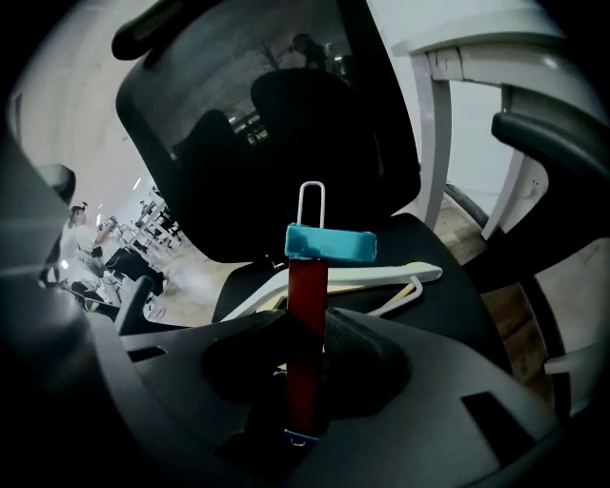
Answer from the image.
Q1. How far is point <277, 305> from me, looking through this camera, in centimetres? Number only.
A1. 22.5

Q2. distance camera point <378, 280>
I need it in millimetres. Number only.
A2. 173

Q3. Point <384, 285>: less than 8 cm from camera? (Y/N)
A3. N

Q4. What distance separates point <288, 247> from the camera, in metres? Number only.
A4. 0.094

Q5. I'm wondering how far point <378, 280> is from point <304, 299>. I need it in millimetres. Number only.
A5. 121

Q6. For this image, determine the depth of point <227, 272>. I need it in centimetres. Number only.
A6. 112.0

